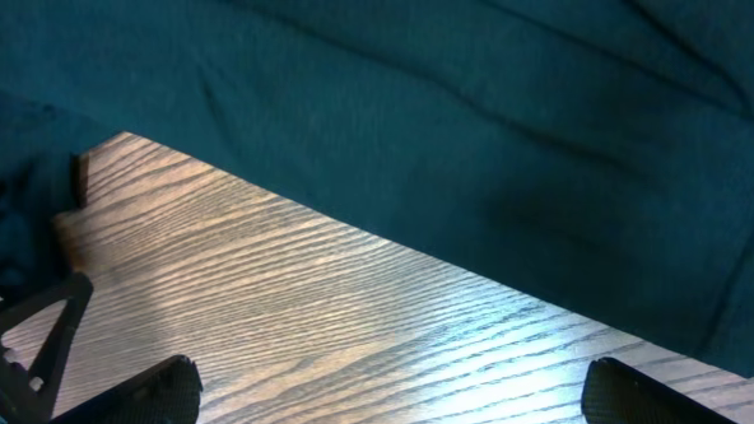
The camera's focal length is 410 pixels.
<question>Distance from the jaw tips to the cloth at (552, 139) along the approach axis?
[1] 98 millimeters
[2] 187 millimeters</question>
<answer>[1] 98 millimeters</answer>
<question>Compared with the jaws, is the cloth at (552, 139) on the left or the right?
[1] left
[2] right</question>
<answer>[2] right</answer>
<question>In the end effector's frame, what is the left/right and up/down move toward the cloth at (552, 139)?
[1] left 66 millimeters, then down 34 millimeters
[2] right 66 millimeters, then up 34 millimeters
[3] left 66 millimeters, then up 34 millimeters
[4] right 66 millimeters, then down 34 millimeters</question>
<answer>[2] right 66 millimeters, then up 34 millimeters</answer>
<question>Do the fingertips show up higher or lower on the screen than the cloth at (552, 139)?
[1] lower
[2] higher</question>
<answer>[1] lower</answer>
